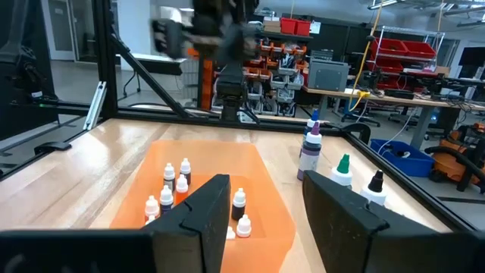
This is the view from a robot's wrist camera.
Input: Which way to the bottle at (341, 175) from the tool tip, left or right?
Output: right
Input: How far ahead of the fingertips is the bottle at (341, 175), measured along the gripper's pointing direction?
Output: 18.7 centimetres
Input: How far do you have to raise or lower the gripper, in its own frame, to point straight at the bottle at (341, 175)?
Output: 10.4 centimetres down
